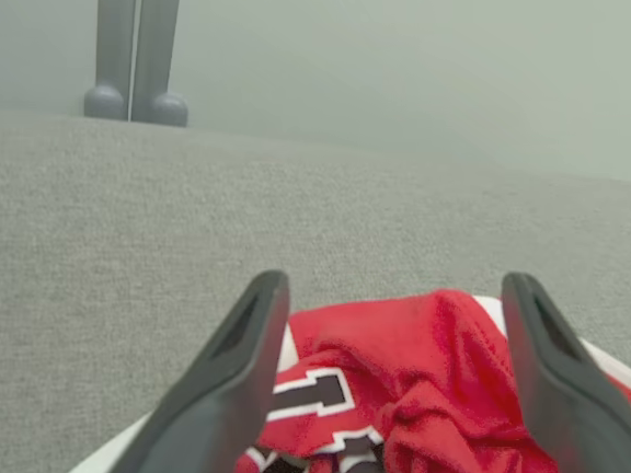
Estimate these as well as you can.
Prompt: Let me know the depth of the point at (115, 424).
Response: 183 mm

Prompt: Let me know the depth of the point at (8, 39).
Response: 572 mm

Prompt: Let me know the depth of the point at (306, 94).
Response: 688 mm

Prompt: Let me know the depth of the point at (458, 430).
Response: 124 mm

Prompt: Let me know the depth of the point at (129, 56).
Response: 609 mm

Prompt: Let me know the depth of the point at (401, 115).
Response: 742 mm

